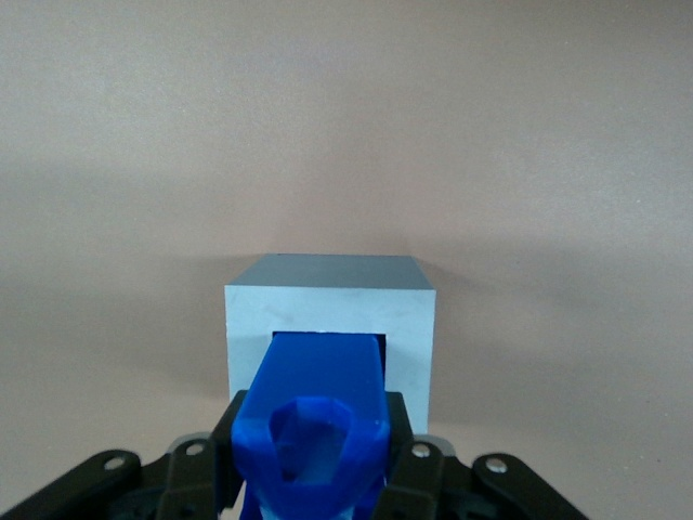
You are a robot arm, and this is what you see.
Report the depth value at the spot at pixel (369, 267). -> 222 mm
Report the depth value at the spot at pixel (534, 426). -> 275 mm
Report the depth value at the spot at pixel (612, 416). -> 273 mm
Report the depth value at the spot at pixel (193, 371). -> 269 mm
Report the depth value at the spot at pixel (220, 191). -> 247 mm
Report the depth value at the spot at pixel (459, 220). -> 250 mm
